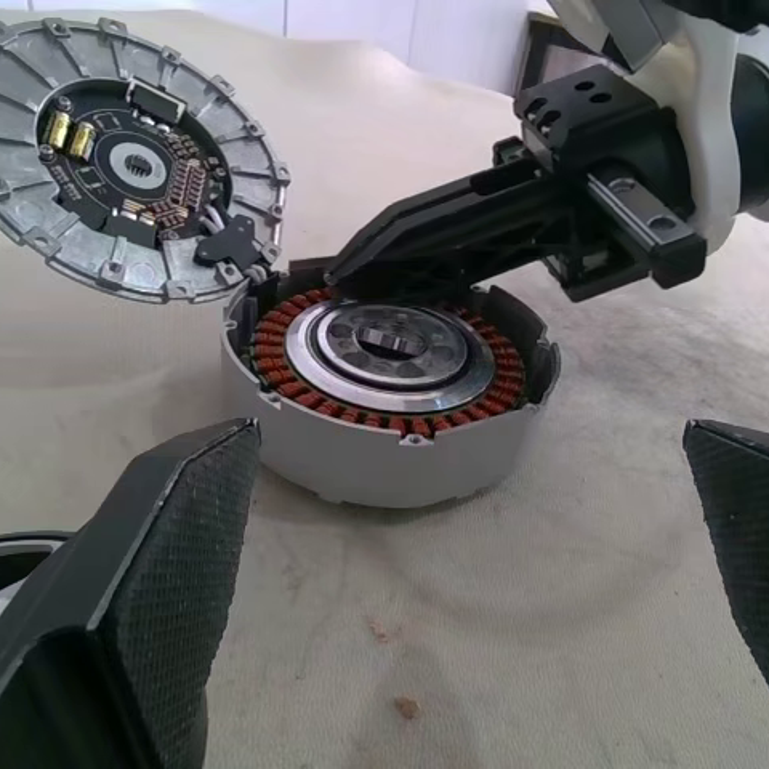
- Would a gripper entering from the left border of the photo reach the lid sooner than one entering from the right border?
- Yes
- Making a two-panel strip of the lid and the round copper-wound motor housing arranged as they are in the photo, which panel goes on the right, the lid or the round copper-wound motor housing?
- The round copper-wound motor housing
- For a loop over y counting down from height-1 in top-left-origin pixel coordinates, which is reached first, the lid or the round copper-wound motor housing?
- The round copper-wound motor housing
